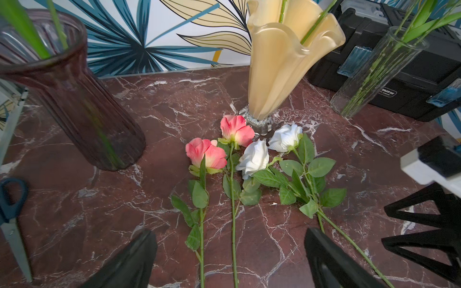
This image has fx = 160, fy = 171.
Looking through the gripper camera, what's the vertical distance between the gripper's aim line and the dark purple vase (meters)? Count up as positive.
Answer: 0.003
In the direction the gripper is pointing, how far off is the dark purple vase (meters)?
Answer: 0.160
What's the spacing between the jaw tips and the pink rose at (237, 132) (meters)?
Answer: 0.262
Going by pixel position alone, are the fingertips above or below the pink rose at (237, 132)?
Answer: below
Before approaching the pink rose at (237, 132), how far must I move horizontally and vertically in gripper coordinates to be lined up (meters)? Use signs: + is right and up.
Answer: (0.016, -0.050)
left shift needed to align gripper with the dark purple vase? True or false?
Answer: true
